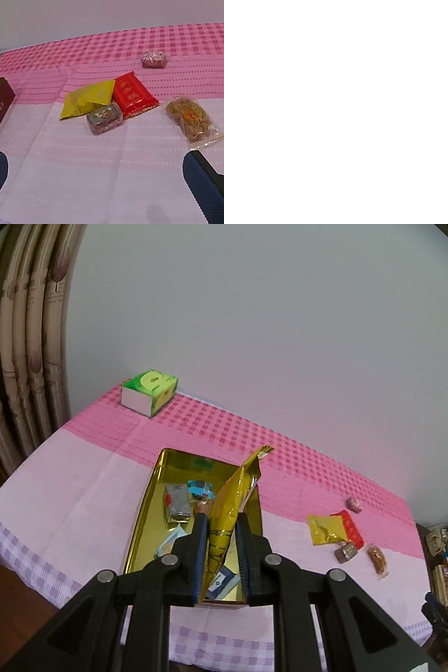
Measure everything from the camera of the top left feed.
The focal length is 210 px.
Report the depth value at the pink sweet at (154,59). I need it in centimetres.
The camera is separated from the pink sweet at (154,59) by 39.8 cm.
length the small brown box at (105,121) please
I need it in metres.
A ruler laid along the small brown box at (105,121) would read about 0.054 m.
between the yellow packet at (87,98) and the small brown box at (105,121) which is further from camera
Of the yellow packet at (87,98) and the small brown box at (105,121), the more remote from the camera is the yellow packet.
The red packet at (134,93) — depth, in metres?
The z-distance from the camera to the red packet at (134,93) is 0.348 m.
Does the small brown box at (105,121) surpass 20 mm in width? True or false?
True.
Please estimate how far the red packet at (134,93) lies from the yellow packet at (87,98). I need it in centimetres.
The estimated distance from the yellow packet at (87,98) to the red packet at (134,93) is 7.9 cm.
